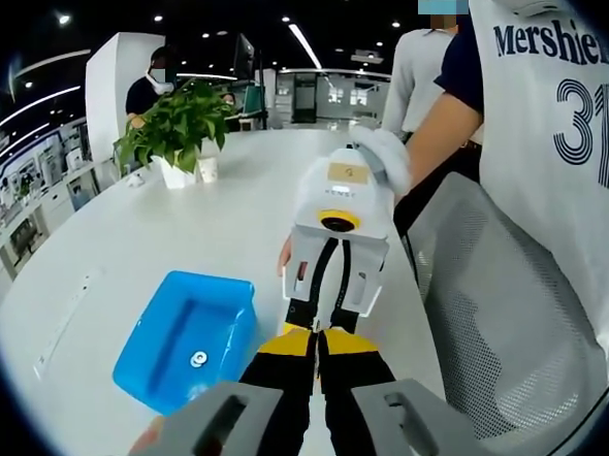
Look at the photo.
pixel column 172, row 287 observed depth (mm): 237
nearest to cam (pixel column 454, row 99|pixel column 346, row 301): pixel column 346, row 301
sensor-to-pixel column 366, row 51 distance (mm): 3808
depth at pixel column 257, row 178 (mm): 652
